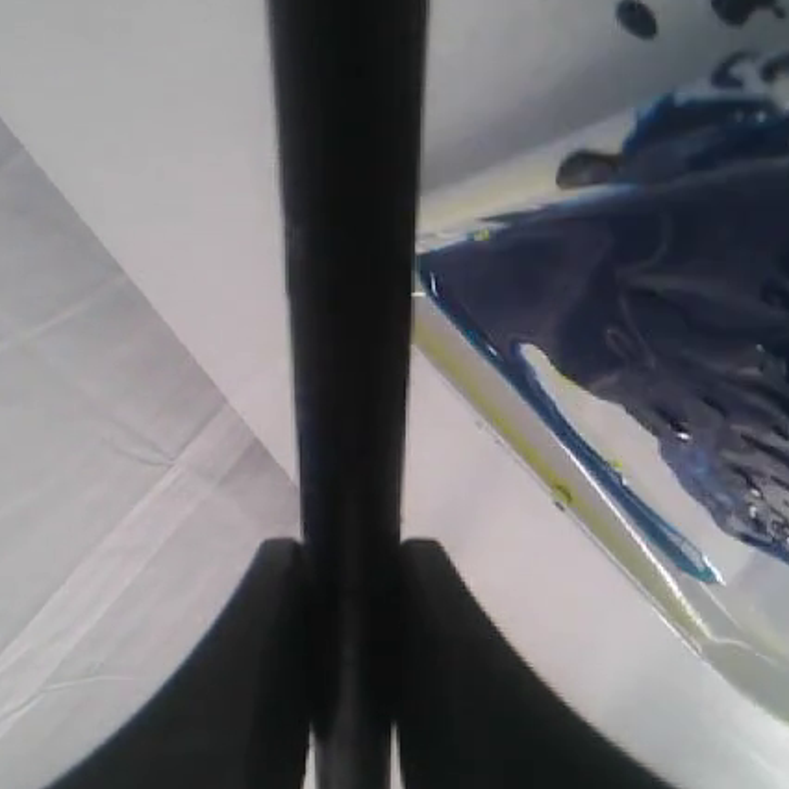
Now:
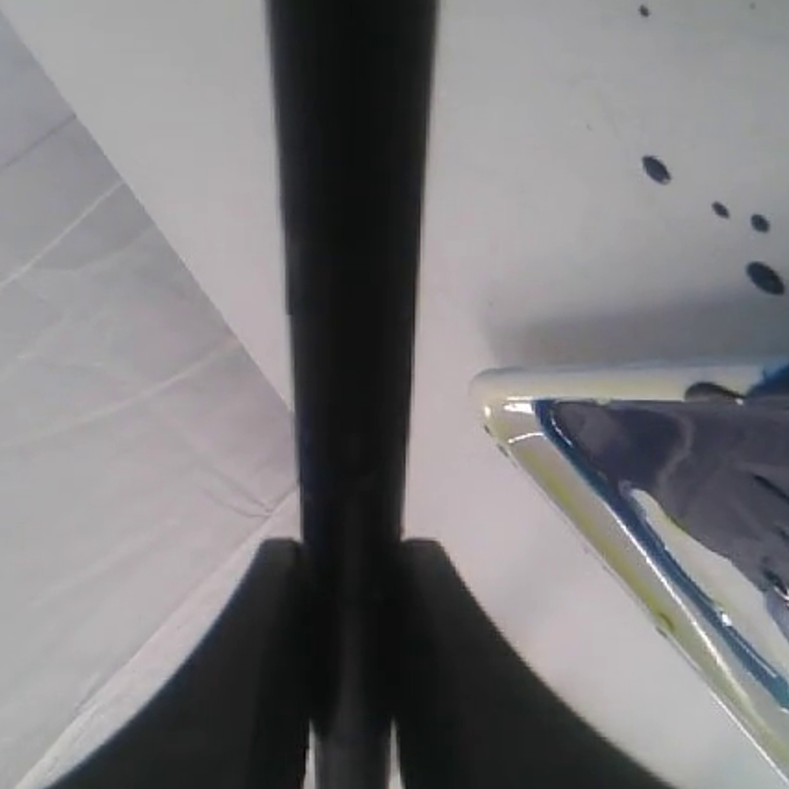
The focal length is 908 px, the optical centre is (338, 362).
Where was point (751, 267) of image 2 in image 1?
[621, 9]
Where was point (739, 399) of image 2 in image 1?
[616, 169]
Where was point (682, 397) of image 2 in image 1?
[556, 185]
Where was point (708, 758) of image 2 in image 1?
[617, 651]
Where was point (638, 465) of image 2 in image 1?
[522, 314]
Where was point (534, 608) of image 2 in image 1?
[441, 521]
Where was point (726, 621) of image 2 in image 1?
[623, 482]
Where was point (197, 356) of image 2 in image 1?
[83, 295]
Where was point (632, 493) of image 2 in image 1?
[520, 350]
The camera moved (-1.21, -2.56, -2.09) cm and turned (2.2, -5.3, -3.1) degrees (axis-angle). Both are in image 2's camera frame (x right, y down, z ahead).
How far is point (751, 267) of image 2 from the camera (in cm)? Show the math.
Match in image 1: (621, 9)
Lens distortion: small
Corrected for the turn = (621, 9) rotated by (-2.2, 5.3, 3.1) degrees = (730, 55)
Disparity in y = 55 - 267 = -212 px
Pixels from centre = 55 - 362 = -307 px
Depth = (focal length * move down - pixels from centre * move ahead) / disparity = (908 * (-2.56) - (-307) * (-2.09)) / (-212) = (-2324.48 - 641.63) / (-212) = -2966.11 / (-212) = 14.0 cm
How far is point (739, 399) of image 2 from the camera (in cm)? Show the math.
Match in image 1: (616, 169)
Lens distortion: small
Corrected for the turn = (616, 169) rotated by (-2.2, 5.3, 3.1) degrees = (718, 217)
Disparity in y = 217 - 399 = -182 px
Pixels from centre = 217 - 362 = -145 px
Depth = (focal length * move down - pixels from centre * move ahead) / disparity = (908 * (-2.56) - (-145) * (-2.09)) / (-182) = (-2324.48 - 303.05) / (-182) = -2627.53 / (-182) = 14.4 cm
